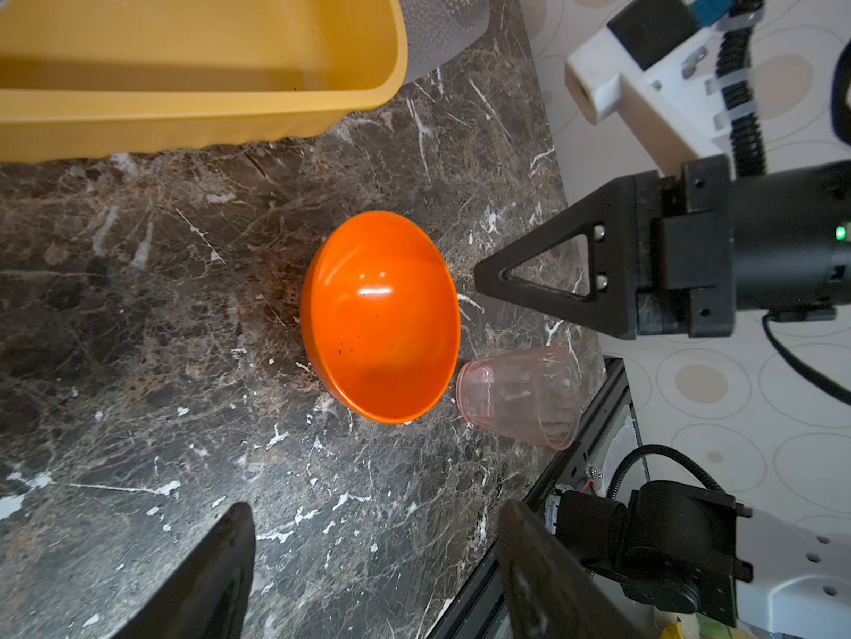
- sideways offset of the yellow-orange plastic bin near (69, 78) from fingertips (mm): left: 137
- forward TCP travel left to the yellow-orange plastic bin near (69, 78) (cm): 13.1
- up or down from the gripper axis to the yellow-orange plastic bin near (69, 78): up
